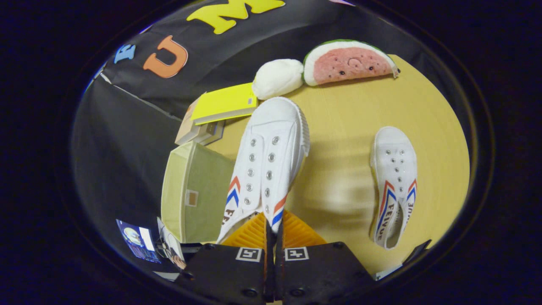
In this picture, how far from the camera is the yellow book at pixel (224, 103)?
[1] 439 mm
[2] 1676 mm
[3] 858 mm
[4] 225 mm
[1]
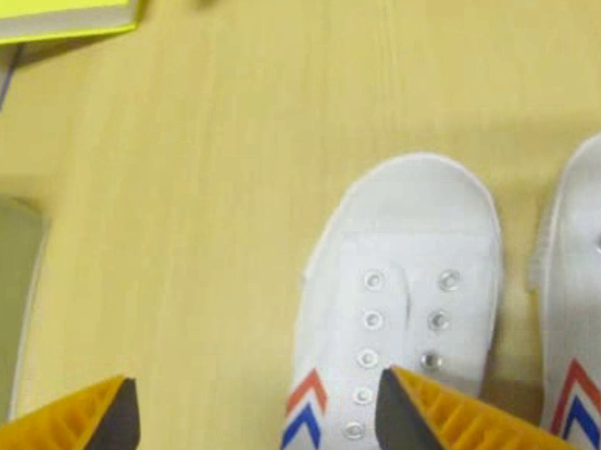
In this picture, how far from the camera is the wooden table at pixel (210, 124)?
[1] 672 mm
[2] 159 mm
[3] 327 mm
[3]
